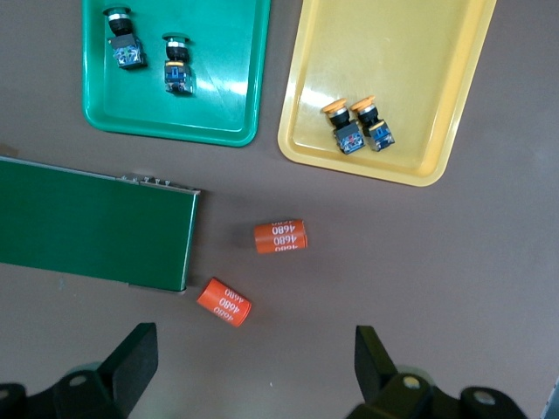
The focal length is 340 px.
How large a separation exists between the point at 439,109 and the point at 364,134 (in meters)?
0.122

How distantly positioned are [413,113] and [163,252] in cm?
43.7

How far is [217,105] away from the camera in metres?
0.514

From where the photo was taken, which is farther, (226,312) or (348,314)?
(348,314)

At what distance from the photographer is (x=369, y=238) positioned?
0.570m

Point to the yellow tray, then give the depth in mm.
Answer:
[419, 52], 506 mm

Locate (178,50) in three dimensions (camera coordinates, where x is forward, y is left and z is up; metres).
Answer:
(0.466, 0.143, 0.223)

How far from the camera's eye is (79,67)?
1.625 ft

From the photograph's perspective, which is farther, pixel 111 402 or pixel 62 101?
pixel 62 101

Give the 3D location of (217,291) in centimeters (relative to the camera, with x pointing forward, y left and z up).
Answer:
(55.1, 10.4, -13.2)

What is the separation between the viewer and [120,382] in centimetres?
11.6

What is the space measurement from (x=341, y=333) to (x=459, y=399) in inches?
21.23

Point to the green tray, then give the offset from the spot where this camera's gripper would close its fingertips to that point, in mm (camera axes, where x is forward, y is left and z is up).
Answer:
(219, 96), offset (348, 83, 233)

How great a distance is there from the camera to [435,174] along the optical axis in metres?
0.525

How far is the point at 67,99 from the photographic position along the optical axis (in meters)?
0.504

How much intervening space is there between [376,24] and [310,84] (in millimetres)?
129

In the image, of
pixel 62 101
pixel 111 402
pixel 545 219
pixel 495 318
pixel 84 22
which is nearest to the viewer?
pixel 111 402

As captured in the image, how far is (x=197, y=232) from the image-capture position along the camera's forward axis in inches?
21.93

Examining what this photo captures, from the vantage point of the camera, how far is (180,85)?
474 millimetres
